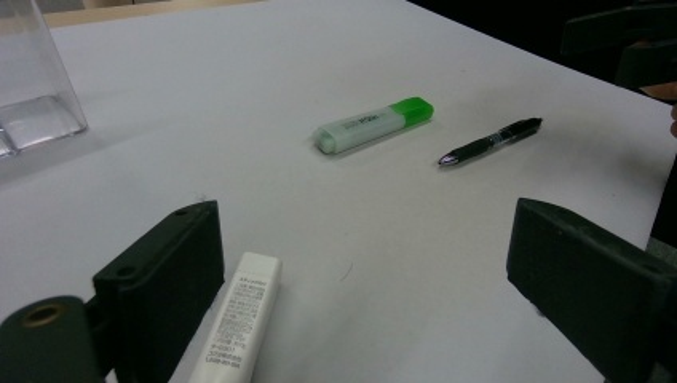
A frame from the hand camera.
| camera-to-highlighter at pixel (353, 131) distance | 0.263 metres |
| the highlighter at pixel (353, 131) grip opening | 0.021 metres |
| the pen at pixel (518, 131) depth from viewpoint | 0.311 metres |
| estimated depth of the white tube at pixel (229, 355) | 0.131 metres |
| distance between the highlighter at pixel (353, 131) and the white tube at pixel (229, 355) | 0.179 metres |
